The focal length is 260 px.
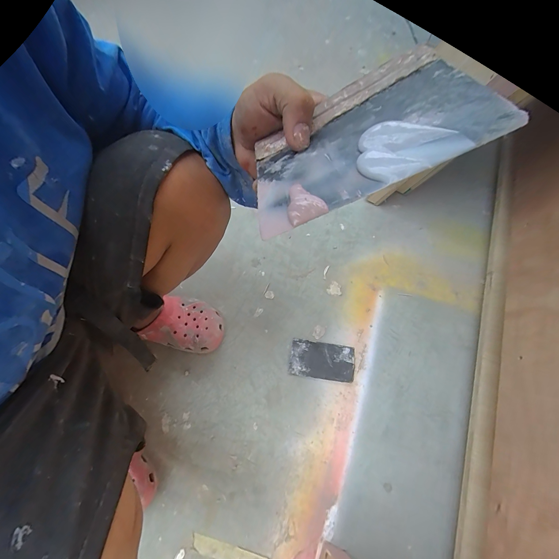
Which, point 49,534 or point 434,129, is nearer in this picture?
point 434,129

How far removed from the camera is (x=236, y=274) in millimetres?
633

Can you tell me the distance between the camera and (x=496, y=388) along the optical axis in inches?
19.42

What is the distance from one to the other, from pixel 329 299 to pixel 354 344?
4.67 inches

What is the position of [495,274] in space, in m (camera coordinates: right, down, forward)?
(0.505, -0.011, 0.614)

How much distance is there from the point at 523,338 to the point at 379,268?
0.983 ft

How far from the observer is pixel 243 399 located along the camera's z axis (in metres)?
0.54

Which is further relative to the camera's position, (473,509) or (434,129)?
(473,509)

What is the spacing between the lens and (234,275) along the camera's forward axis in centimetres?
63.2

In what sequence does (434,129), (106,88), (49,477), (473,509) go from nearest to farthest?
1. (434,129)
2. (49,477)
3. (106,88)
4. (473,509)

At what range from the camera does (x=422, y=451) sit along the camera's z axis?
0.52 m

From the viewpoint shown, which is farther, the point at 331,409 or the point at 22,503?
the point at 331,409

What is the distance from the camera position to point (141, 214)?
0.792 ft

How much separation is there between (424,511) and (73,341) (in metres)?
0.65

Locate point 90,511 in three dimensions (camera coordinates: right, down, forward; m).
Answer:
(-0.153, 0.188, 0.213)

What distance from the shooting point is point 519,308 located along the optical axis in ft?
1.66

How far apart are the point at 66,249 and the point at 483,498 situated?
70.2 centimetres

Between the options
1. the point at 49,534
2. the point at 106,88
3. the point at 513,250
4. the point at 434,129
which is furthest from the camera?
the point at 513,250

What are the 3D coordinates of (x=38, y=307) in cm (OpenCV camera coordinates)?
(-20.8, 2.4, 22.6)

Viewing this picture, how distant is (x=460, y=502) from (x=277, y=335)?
44.2 cm

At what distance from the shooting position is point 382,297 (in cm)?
64.3

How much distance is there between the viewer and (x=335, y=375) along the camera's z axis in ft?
1.86

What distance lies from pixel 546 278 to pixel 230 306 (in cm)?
62.3
